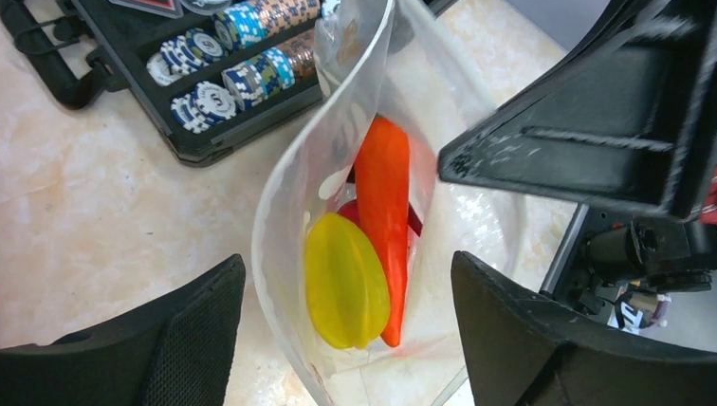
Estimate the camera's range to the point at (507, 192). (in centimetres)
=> The estimated depth of the point at (507, 192) from the camera is 16.4 centimetres.
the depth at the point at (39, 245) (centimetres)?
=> The z-distance from the camera to the point at (39, 245) is 33.3 centimetres.
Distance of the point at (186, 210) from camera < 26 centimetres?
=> no
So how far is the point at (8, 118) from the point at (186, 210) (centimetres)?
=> Between the point at (8, 118) and the point at (186, 210), the distance is 17.2 centimetres.
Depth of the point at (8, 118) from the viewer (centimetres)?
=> The point at (8, 118) sits 35.2 centimetres from the camera.
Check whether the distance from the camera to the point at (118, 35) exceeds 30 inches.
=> no
